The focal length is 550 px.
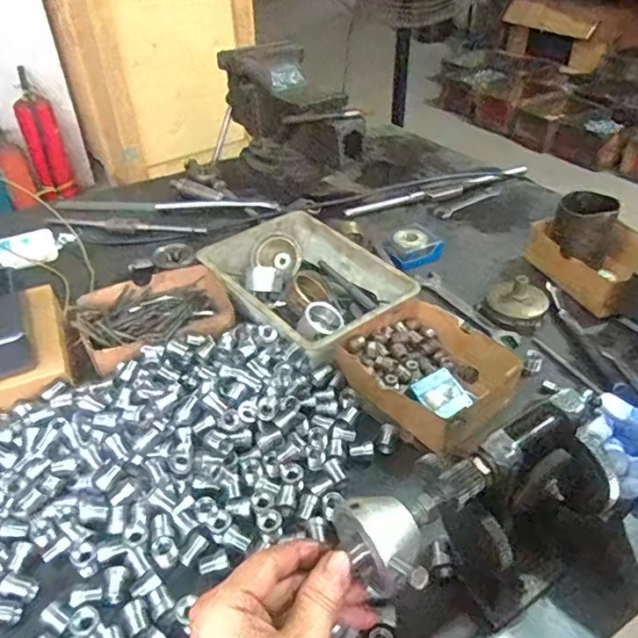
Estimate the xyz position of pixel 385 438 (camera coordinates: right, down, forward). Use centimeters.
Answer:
(6.6, 11.9, 55.2)

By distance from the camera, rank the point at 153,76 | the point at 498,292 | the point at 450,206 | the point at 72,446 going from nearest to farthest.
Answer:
the point at 72,446 < the point at 498,292 < the point at 450,206 < the point at 153,76

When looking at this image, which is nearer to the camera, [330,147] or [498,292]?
[498,292]

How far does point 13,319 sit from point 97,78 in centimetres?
170.8

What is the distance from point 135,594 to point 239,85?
950 mm

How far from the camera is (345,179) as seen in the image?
1.032m

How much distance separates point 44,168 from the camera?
2176mm

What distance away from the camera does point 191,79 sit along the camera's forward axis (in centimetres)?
200.3

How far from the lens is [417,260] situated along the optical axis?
0.804 meters

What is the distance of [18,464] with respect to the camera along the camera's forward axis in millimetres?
513

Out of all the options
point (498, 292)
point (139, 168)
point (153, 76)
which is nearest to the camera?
point (498, 292)

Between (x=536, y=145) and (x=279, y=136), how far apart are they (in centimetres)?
197.8

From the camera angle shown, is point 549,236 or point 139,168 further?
point 139,168

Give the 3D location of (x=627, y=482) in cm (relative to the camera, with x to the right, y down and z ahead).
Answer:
(24.5, 13.0, 44.0)

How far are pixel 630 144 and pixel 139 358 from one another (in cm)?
257.4

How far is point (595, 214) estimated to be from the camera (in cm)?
73.1

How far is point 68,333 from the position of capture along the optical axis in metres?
0.643

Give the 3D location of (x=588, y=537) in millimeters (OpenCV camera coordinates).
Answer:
(234, 190, 482)

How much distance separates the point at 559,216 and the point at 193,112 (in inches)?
64.23

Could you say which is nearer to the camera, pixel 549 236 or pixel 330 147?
pixel 549 236

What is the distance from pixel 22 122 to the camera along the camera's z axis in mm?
2051

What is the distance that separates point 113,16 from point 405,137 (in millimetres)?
1203

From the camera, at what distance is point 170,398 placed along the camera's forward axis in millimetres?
526
